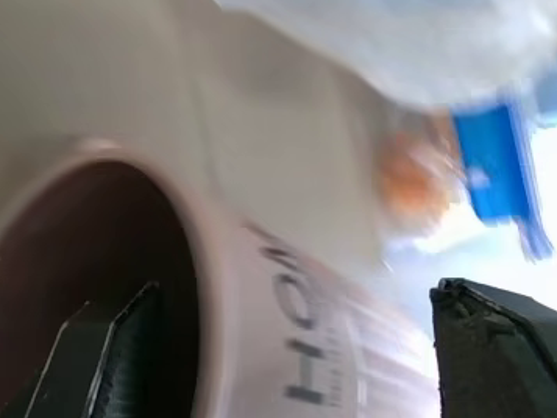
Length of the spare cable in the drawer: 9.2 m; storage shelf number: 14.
Estimate the camera's range to the surface at (156, 356). [cm] -> About 10.0 cm.
What's the distance from my viewpoint to the pink cup near (325, 395)? [cm] -> Somewhere near 10.3 cm.
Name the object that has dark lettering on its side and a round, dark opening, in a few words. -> A pale pink cup
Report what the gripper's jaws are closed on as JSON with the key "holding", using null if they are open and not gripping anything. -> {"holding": null}
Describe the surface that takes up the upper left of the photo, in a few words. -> A plain beige surface with a faint seam
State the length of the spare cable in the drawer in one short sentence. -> The spare cable in the drawer is 9.2 m long.
